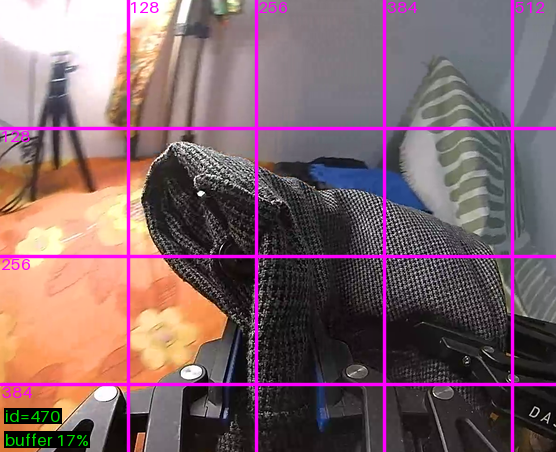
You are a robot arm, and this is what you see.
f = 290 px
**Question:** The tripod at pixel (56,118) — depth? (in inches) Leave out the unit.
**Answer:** 12.5

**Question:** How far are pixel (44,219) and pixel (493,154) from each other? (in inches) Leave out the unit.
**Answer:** 40.0

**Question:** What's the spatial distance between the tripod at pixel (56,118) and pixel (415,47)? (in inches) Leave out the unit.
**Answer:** 30.9

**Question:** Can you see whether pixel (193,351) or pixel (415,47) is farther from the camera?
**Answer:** pixel (415,47)

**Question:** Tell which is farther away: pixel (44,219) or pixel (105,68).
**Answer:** pixel (105,68)

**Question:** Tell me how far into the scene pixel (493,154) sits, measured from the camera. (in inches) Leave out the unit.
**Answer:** 24.9

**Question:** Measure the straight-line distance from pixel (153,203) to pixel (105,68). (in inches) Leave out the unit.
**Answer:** 16.6

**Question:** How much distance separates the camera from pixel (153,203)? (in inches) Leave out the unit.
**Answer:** 4.3

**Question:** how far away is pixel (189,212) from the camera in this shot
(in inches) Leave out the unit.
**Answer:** 4.2

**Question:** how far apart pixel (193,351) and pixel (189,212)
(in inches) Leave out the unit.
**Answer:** 7.2

